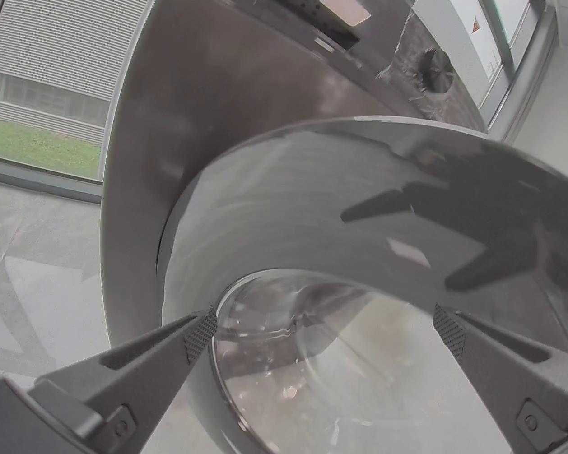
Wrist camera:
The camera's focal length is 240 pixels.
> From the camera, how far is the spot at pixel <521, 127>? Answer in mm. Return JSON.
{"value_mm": 1408}
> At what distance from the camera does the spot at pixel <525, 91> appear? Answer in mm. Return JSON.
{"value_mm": 1100}
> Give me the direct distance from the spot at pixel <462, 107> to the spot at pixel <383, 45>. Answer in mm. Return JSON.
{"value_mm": 211}
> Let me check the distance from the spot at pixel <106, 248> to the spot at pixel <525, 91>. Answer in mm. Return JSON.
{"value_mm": 2614}
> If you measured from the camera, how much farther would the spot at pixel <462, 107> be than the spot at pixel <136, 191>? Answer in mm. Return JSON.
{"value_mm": 70}
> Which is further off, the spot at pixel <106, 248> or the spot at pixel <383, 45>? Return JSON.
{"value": "spot at pixel <106, 248>"}
